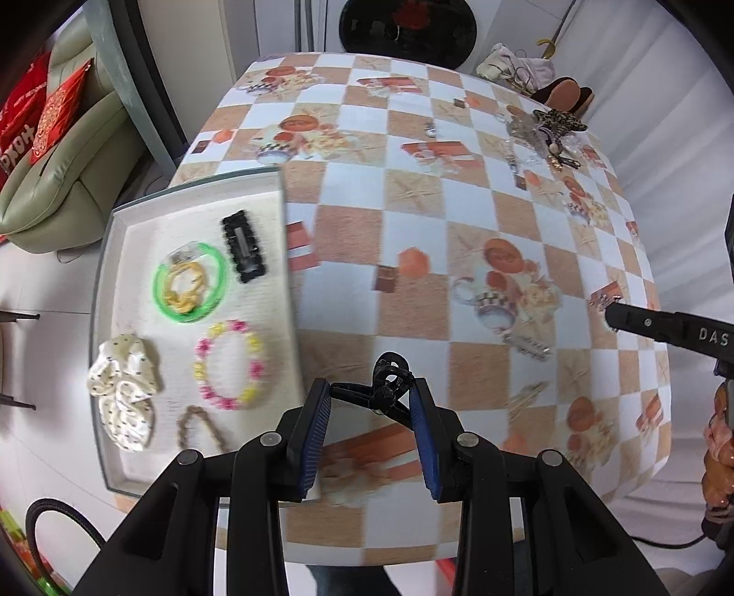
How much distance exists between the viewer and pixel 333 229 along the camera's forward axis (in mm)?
259

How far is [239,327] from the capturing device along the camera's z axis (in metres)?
0.215

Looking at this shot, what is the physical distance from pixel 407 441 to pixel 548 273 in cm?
24.1

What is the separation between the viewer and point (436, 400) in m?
0.228

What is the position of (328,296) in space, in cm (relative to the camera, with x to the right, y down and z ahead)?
(-3.6, -1.4, 24.1)

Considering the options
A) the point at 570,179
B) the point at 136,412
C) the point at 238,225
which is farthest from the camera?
the point at 570,179

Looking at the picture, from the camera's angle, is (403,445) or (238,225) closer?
(403,445)

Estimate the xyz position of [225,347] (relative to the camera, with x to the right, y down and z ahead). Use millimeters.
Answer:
(-121, 28, 213)

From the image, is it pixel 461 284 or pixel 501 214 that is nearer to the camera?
pixel 461 284

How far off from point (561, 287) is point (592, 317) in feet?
0.213

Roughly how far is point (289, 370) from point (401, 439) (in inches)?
4.21

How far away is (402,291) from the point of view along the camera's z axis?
9.87 inches

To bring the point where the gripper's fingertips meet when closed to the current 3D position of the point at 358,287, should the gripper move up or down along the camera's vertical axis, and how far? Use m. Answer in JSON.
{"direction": "up", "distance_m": 0.058}

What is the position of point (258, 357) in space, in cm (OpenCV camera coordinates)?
(-9.0, 3.6, 21.5)

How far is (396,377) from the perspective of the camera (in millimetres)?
127

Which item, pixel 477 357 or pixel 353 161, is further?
pixel 353 161

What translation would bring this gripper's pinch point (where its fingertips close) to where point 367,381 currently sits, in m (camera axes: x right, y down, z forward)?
(-0.002, 0.020, 0.096)

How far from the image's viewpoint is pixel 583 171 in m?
0.358

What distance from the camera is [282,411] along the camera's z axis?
0.680 ft

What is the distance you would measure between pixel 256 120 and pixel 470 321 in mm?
365

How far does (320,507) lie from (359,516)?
0.109 ft

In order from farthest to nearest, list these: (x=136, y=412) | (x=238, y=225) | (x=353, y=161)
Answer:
(x=353, y=161) > (x=238, y=225) > (x=136, y=412)

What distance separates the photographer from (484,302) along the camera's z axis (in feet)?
0.845

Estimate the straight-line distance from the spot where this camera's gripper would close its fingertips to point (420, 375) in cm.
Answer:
11.2

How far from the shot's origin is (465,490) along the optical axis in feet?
0.198

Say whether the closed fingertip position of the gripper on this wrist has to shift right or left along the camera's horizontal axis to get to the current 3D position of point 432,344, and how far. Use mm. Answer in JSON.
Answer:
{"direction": "right", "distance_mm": 54}

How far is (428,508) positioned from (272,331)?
0.202 metres
